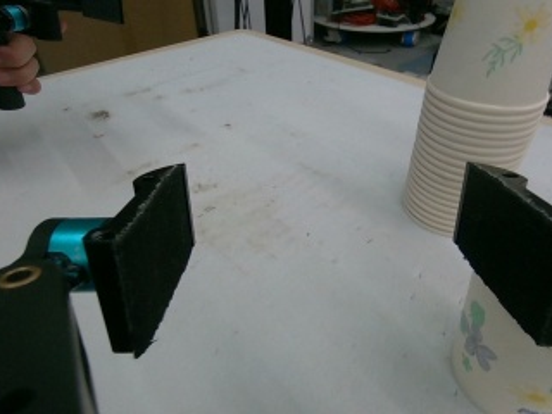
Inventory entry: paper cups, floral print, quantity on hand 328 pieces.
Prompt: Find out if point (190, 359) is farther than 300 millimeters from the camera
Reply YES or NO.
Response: NO.

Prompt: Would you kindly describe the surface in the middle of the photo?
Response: It is a white tabletop with some brownish stains and specks on it.

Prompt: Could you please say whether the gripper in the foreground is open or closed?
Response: The gripper is open, with its two black jaws spread well apart.

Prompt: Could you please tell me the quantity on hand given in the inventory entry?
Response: The inventory entry gives a quantity on hand of 328 pieces.

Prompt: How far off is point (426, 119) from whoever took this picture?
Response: About 242 millimeters.

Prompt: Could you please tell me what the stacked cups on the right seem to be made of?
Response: Paper, it seems

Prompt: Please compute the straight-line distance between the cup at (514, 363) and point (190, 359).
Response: About 154 millimeters.

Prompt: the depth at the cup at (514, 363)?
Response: About 143 millimeters.

